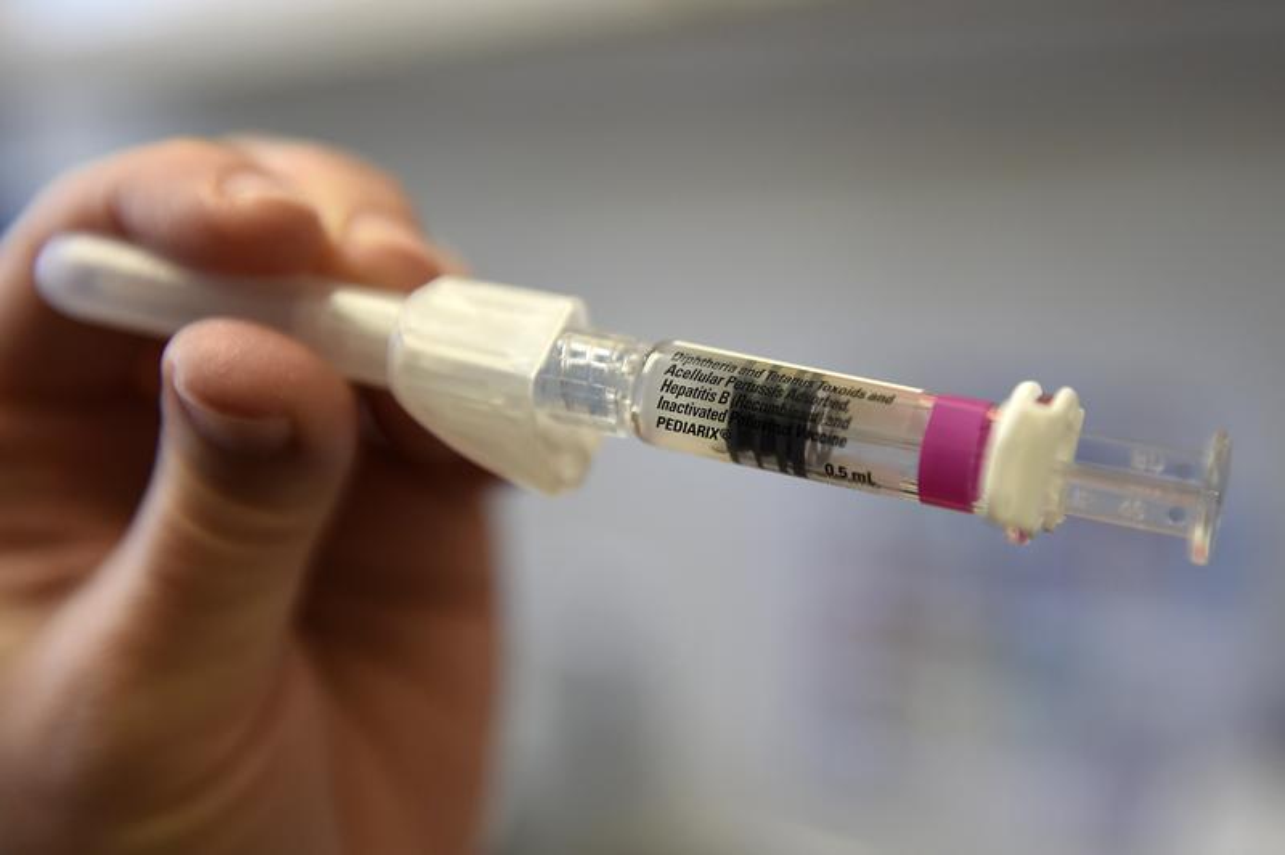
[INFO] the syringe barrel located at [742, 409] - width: 0.4 inches.
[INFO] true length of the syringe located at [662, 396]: 4.2 inches.
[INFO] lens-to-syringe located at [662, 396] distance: 4.9 inches.
